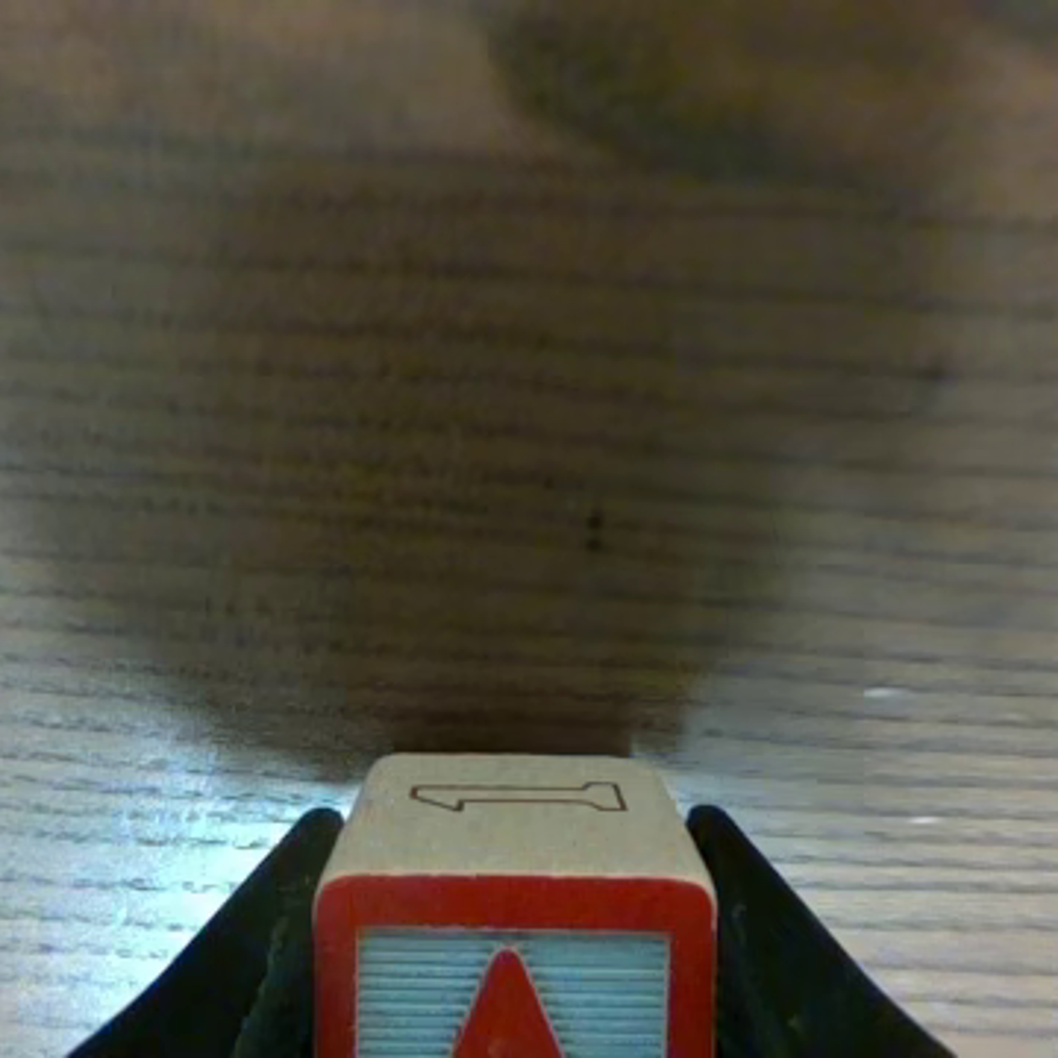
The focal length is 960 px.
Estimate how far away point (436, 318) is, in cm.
9.4
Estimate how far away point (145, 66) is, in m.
0.086
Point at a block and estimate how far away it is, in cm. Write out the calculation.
Position in the image: (518, 897)
Edge pixels: (315, 906), (712, 906)
Size in pixels = 712 − 315 = 397 px
Physical size ≈ 3.0 cm
Distance from the camera = focal length × physical size ÷ size in pixels = 960 × 3.0 ÷ 397 = 7.3 cm
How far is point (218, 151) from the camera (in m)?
0.089
